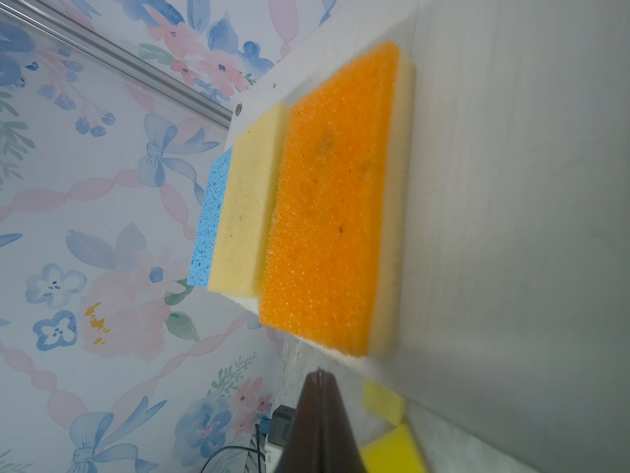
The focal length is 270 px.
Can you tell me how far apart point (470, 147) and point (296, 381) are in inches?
26.13

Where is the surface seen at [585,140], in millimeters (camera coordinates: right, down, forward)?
(70, -23, 67)

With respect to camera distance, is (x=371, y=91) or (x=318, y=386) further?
(x=371, y=91)

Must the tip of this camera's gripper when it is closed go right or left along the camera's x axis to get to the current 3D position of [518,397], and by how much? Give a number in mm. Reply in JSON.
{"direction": "right", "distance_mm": 52}

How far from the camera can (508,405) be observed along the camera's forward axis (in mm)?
68

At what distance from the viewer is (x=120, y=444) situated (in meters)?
0.535

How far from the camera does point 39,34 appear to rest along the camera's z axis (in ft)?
1.497

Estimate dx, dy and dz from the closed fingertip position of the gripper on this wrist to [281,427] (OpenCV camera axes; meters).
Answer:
(-0.039, 0.156, 0.212)

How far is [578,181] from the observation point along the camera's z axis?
0.067 metres

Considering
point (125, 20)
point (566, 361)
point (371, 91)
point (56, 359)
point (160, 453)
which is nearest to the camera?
point (566, 361)

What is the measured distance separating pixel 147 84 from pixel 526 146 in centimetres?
66.6

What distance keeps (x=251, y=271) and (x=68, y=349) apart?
0.544 metres

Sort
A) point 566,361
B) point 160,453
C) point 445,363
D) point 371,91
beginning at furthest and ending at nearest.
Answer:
point 160,453 → point 371,91 → point 445,363 → point 566,361

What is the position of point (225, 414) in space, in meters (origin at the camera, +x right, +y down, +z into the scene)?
(-0.225, 0.420, 0.672)

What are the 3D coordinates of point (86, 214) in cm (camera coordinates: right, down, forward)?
(-41.8, -3.8, 49.4)

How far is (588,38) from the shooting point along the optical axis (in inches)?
2.82

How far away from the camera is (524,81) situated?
0.082 m

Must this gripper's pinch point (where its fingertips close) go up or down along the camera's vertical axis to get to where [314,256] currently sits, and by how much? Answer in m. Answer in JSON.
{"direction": "up", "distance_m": 0.042}

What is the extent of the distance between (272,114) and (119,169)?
50.2 centimetres

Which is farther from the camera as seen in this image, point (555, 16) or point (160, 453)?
point (160, 453)

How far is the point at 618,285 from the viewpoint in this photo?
58 mm

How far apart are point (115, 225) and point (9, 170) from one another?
0.518 feet

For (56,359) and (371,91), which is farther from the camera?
(56,359)

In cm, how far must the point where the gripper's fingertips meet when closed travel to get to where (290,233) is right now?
6.4

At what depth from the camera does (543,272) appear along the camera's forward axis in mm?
68

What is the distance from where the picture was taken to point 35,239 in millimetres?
450

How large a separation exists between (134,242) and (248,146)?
474 mm
